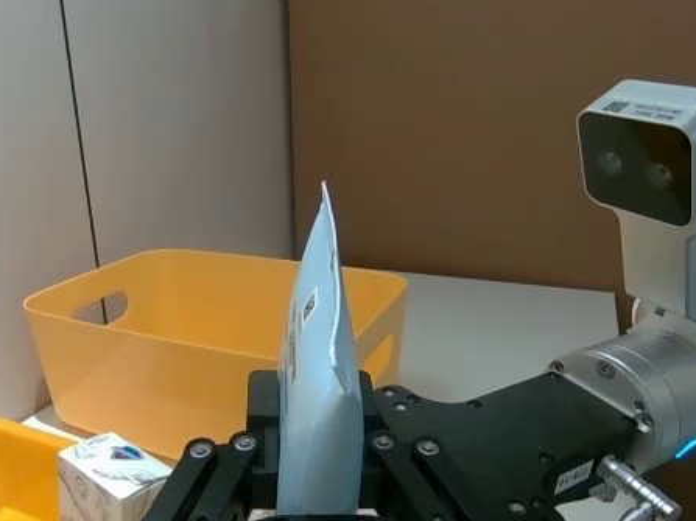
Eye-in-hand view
i need the depth for the surface at (36, 405)

~54.7 cm

Distance, the surface at (95, 470) to the surface at (206, 451)?

~17.5 cm

Checking: how far is the surface at (442, 360) from my camera right now?

~65.9 cm

